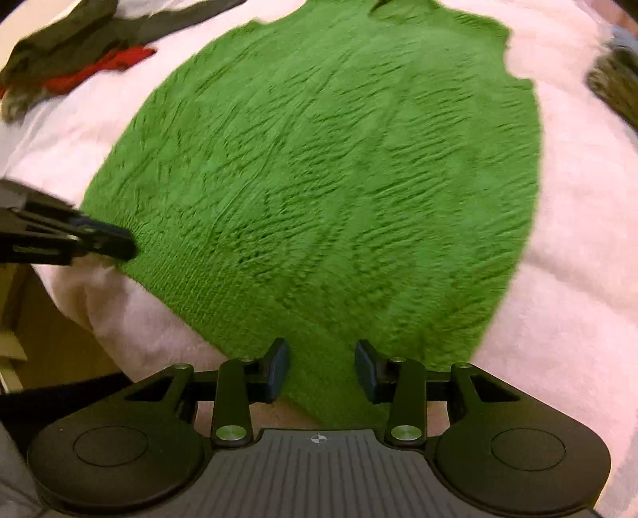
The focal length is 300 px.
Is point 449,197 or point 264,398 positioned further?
point 449,197

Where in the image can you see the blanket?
(577, 238)

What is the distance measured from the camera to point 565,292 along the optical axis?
16.4cm

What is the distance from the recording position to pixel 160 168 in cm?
24.1

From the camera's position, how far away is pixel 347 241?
19.0cm

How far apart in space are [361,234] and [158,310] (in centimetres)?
15.6

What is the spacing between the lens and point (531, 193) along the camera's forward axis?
0.619 feet

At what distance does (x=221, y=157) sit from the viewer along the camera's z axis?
0.23 meters

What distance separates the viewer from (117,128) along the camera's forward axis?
28.5 cm

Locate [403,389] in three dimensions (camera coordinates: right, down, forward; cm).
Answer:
(2.3, 3.2, 7.8)

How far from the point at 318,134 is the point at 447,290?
0.15 metres

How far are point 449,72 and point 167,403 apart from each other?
1.149ft

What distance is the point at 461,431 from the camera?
5.6 centimetres

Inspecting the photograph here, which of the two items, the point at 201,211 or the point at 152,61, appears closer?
the point at 201,211

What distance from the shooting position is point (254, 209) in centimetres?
20.7

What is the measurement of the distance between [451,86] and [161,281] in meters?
0.32

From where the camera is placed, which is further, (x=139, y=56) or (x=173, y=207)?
(x=139, y=56)

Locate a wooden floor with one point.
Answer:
[55,339]

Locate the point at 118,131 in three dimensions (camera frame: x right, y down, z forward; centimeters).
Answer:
(-25.9, -18.7, 28.2)
